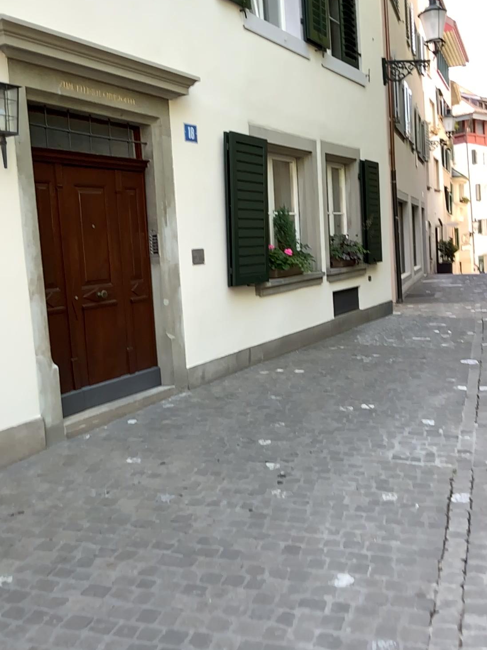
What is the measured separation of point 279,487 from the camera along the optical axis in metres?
4.05

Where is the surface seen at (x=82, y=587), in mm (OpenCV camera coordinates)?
(-669, 1092, 2994)

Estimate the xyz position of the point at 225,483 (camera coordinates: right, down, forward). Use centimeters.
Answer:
(-10, 92, 412)

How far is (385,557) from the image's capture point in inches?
125

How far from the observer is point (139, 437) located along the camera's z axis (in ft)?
16.4

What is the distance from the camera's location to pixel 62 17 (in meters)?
4.79

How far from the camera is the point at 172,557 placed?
10.6ft

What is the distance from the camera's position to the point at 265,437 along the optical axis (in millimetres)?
4944

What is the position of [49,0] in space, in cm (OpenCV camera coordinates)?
(-129, -216, 472)

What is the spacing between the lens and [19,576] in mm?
3103

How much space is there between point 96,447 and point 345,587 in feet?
7.81

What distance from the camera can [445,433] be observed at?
4.88m

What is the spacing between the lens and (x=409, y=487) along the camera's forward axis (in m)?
3.97
